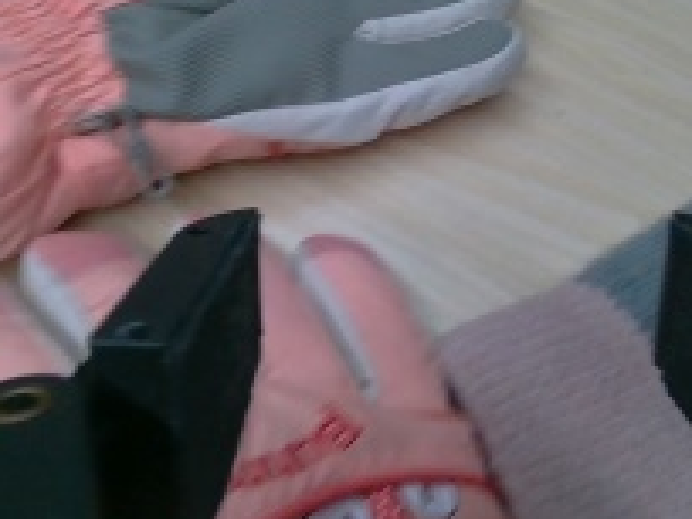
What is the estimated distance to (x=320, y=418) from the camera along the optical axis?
156 mm

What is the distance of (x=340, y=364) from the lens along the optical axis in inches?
6.74

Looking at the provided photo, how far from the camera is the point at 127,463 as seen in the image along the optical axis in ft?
0.23

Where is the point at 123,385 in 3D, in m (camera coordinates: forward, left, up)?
(0.070, 0.020, -0.011)

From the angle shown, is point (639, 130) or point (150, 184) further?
point (639, 130)

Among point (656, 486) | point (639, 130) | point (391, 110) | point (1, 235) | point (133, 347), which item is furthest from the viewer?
point (639, 130)

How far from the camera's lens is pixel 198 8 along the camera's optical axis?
22.1cm

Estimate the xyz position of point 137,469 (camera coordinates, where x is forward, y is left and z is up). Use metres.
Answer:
(0.072, 0.019, -0.020)

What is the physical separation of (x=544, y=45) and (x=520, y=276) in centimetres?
9.9

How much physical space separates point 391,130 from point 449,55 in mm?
31

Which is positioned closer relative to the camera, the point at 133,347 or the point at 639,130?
the point at 133,347

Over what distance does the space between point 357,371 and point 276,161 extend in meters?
0.09

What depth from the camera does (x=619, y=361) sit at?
0.19 meters

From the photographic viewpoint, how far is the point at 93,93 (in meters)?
0.20

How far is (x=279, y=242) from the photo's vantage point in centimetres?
22.1

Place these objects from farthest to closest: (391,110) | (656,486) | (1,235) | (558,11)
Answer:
(558,11) > (391,110) > (1,235) > (656,486)

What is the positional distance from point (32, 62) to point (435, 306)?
129mm

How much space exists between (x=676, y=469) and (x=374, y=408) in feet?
0.25

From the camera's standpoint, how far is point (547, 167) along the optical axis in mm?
233

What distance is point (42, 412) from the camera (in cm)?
6.7

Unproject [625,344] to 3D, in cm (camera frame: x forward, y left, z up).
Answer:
(19.0, -7.3, -2.2)

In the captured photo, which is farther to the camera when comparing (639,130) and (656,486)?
(639,130)
